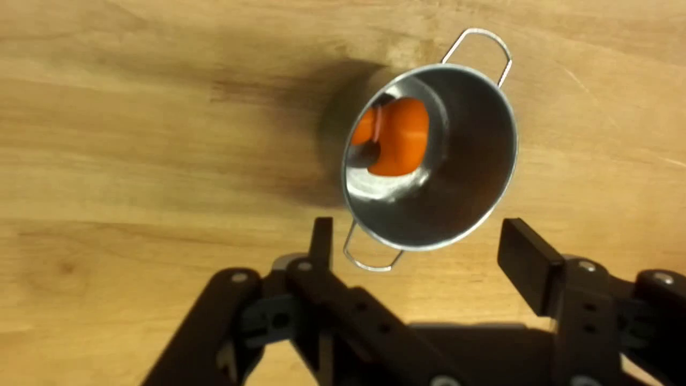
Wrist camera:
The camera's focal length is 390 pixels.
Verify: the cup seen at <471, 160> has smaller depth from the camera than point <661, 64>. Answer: Yes
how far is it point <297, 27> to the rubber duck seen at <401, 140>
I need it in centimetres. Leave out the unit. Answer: 8.6
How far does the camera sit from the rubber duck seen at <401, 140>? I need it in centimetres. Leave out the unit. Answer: 21.0
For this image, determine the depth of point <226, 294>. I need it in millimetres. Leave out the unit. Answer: 104
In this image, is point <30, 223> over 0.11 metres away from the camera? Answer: Yes
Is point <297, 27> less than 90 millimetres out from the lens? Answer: No
